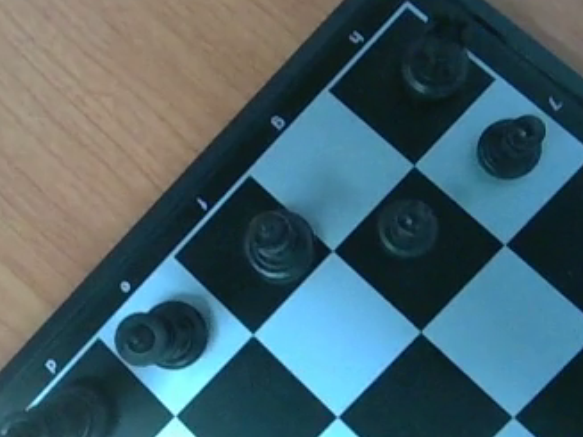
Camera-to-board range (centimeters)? 17.8cm.
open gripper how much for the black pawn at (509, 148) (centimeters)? 1.5cm, roughly.
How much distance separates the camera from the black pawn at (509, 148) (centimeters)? Looks like 17.3cm.
